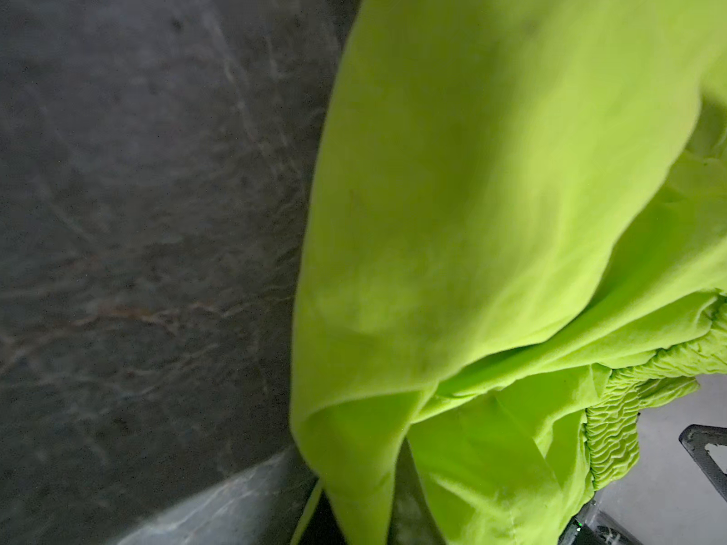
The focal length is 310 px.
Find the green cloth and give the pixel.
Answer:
(481, 212)

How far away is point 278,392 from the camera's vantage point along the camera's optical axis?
0.273 feet

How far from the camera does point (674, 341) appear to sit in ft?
0.37

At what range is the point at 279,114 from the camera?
0.06 m

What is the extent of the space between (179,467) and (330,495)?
0.04 m

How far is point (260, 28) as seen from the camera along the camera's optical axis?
0.173 ft

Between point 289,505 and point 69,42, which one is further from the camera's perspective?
point 289,505

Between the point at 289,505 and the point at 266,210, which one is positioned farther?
the point at 289,505

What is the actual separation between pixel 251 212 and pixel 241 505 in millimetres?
78

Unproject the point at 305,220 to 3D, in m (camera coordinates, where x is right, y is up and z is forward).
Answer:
(-0.013, 0.011, 0.071)

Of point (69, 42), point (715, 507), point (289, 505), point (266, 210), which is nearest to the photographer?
point (69, 42)

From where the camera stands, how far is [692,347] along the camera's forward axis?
123 millimetres

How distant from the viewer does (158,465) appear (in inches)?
2.79

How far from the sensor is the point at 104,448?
0.06 meters

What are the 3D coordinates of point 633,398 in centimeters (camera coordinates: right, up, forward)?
(15.2, -6.6, 16.9)

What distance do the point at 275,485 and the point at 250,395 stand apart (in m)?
0.03

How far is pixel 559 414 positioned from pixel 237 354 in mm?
130

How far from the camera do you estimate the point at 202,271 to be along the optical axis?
62mm
